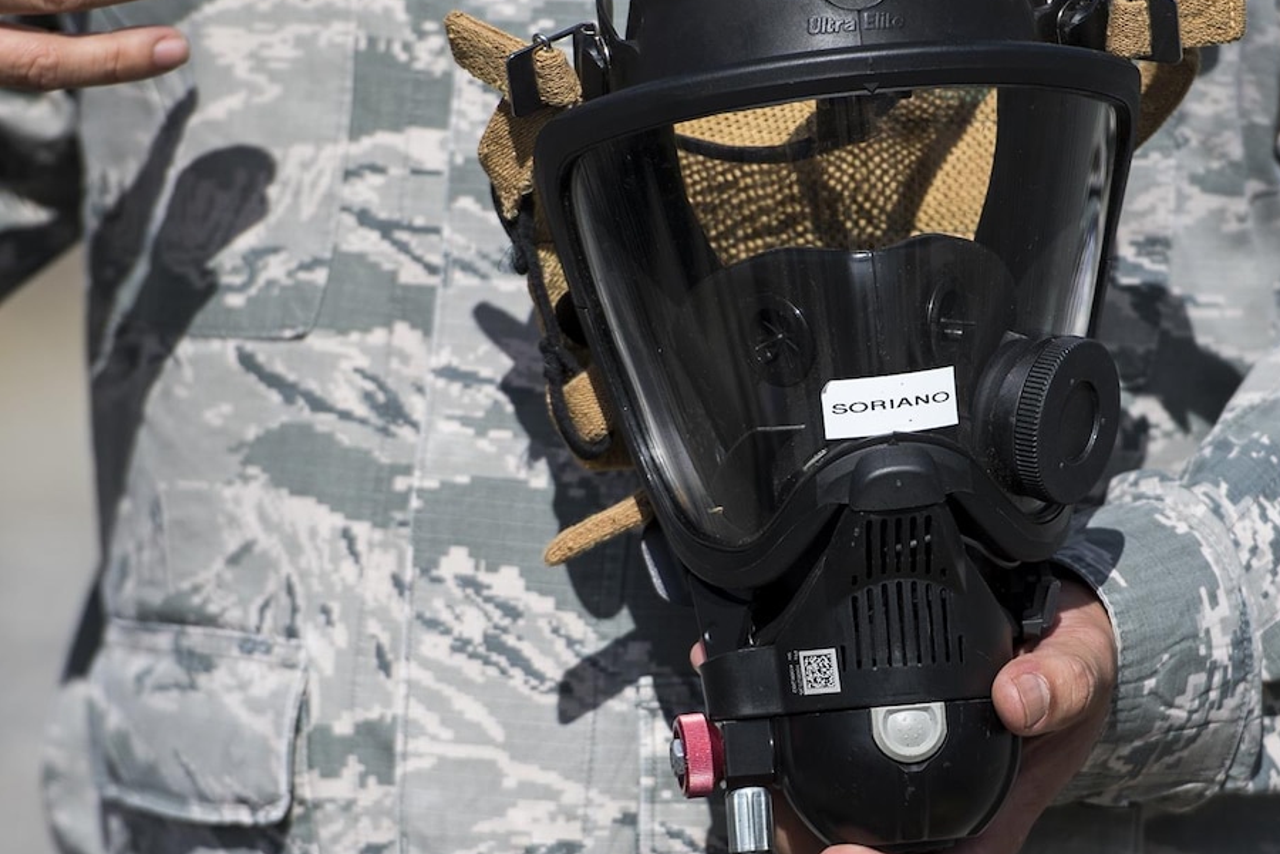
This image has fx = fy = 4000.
What's the depth to the black respirator mask? Roughly is fine.
=> 97 centimetres
I'd like the distance from the camera to the full-face mask lens. Roughly is fine.
=> 98 centimetres
Between the black respirator mask at (841, 380) and the full-face mask lens at (835, 272), what's the distance? Roughly is fine.
=> 3 centimetres
